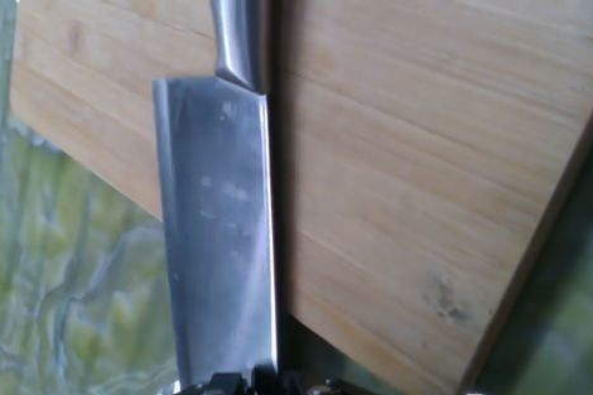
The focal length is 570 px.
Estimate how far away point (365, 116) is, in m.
0.212
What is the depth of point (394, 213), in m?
0.210
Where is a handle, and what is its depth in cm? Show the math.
Pixel: (239, 52)
Opposite edges: (217, 46), (268, 46)
Size in the image = 268 − 217 = 51 px
True size ≈ 1.9 cm
Distance = focal length × true size ÷ size in the image = 570 × 1.9 ÷ 51 = 21.2 cm
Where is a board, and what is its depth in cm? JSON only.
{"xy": [448, 95], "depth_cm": 19.1}
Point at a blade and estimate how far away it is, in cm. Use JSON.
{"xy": [211, 112], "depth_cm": 22.6}
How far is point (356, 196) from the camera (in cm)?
21.9
